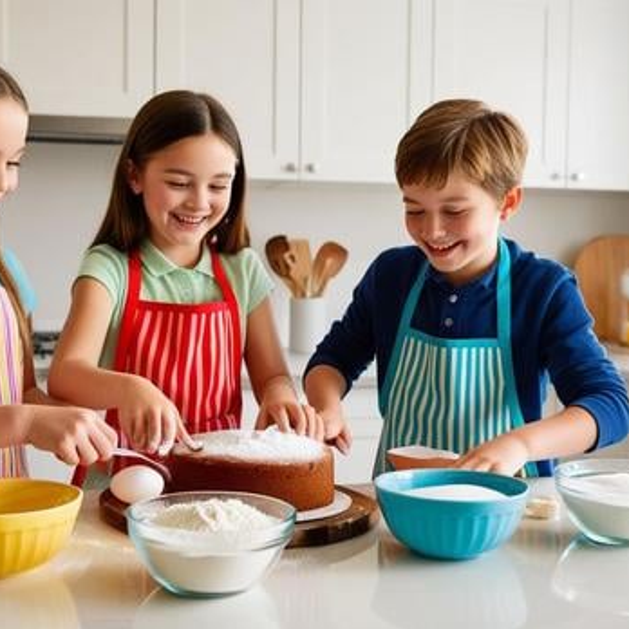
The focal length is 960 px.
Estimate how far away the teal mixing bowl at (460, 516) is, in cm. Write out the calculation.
Edges: (374, 493), (529, 493)
Real size ≈ 14.0 cm
Size in the image = 529 - 374 = 155 px
Depth = focal length * real size / size in the image = 960 * 14.0 / 155 = 86.7 cm
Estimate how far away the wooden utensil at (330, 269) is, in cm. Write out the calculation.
Edges: (343, 245), (312, 296)
Real size ≈ 18.0 cm
Size in the image = sqrt((343 - 312)^2 + (296 - 245)^2) = 60 px
Depth = focal length * real size / size in the image = 960 * 18.0 / 60 = 288.0 cm
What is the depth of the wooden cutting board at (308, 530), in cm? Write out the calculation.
Edges: (102, 520), (377, 516)
Real size ≈ 27.6 cm
Size in the image = sqrt((377 - 102)^2 + (520 - 516)^2) = 275 px
Depth = focal length * real size / size in the image = 960 * 27.6 / 275 = 96.3 cm
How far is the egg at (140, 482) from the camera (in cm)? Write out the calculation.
Edges: (109, 484), (165, 484)
Real size ≈ 5.8 cm
Size in the image = 165 - 109 = 56 px
Depth = focal length * real size / size in the image = 960 * 5.8 / 56 = 99.4 cm
